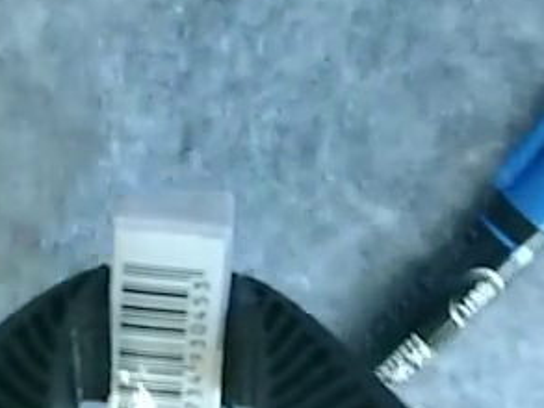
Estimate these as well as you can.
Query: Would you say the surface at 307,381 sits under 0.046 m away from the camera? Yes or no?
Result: No.
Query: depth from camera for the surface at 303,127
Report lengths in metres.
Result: 0.141 m.
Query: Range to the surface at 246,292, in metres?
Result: 0.124 m.
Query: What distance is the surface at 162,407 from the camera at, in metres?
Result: 0.121 m.
